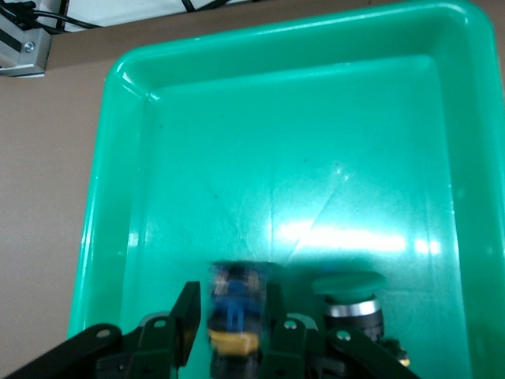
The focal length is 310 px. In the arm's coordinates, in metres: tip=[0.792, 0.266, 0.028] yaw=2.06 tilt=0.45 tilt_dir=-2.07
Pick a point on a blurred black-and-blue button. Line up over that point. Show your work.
Blurred black-and-blue button: at (237, 303)
Spot straight below the gripper: (234, 302)
Error right in the image ≈ 0.010 m
Error up in the image ≈ 0.002 m
Image right, in the arm's axes = (cos(yaw), sin(yaw)) = (cos(2.06), sin(2.06)) = (-0.470, 0.883)
Image up, in the arm's axes = (-sin(yaw), cos(yaw)) = (-0.883, -0.470)
Move = error right × image right + error up × image up = 0.010 × (-0.470, 0.883) + 0.002 × (-0.883, -0.470) = (-0.006, 0.008) m
Goal = tip + move = (0.792, 0.266) + (-0.006, 0.008) = (0.786, 0.274) m
Length of the move = √((-0.006)² + 0.008²) = 0.010 m
Lined up to begin with (within 0.02 m)? 0.010 < 0.02, so yes
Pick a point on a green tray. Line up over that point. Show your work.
Green tray: at (316, 143)
Spot straight below the gripper: (234, 302)
Error right in the image ≈ 0.048 m
Error up in the image ≈ 0.097 m
Image right, in the arm's axes = (cos(yaw), sin(yaw)) = (cos(2.06), sin(2.06)) = (-0.470, 0.883)
Image up, in the arm's axes = (-sin(yaw), cos(yaw)) = (-0.883, -0.470)
Move = error right × image right + error up × image up = 0.048 × (-0.470, 0.883) + 0.097 × (-0.883, -0.470) = (-0.108, -0.003) m
Goal = tip + move = (0.792, 0.266) + (-0.108, -0.003) = (0.684, 0.263) m
Length of the move = √((-0.108)² + (-0.003)²) = 0.108 m
Lined up to begin with (within 0.02 m)? 0.108 ≥ 0.02, so no
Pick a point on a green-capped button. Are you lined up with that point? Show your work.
Green-capped button: at (352, 297)
Spot straight below the gripper: (234, 302)
Error right in the image ≈ 0.061 m
Error up in the image ≈ 0.002 m
Image right, in the arm's axes = (cos(yaw), sin(yaw)) = (cos(2.06), sin(2.06)) = (-0.470, 0.883)
Image up, in the arm's axes = (-sin(yaw), cos(yaw)) = (-0.883, -0.470)
Move = error right × image right + error up × image up = 0.061 × (-0.470, 0.883) + 0.002 × (-0.883, -0.470) = (-0.030, 0.053) m
Goal = tip + move = (0.792, 0.266) + (-0.030, 0.053) = (0.762, 0.319) m
Length of the move = √((-0.030)² + 0.053²) = 0.061 m
Lined up (within 0.02 m)? 0.061 ≥ 0.02, so no
